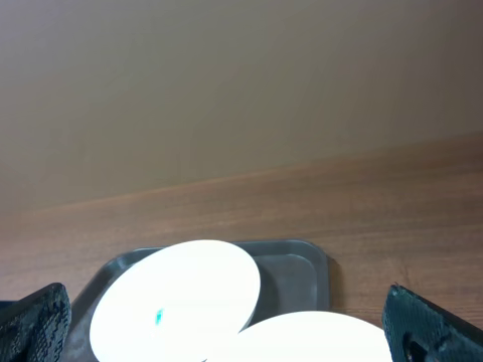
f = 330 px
> Given the gripper's current pointing direction, how far ahead of the fingertips is the tray @ 304,266? [mm]
219 mm.
> The tray @ 304,266, left of the hand or right of it?
Right.
